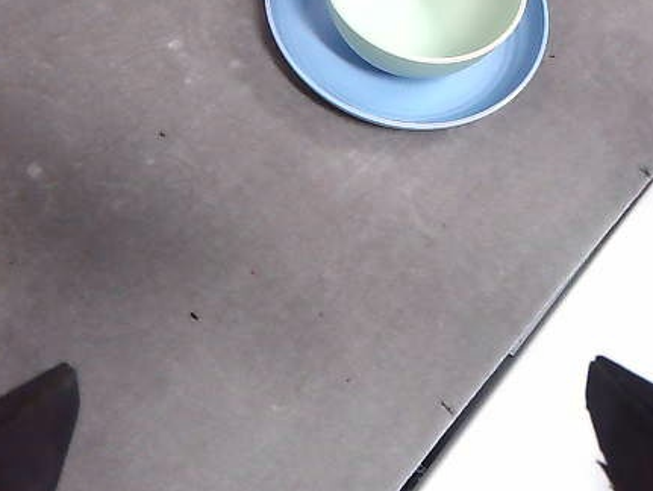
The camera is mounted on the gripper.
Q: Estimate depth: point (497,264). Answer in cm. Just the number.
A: 44.0
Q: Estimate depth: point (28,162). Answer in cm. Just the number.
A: 43.1
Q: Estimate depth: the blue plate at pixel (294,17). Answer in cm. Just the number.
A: 47.3
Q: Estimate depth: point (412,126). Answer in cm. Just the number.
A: 44.4
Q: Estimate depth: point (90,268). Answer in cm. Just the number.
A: 41.3
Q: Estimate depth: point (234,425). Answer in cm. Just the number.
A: 39.4
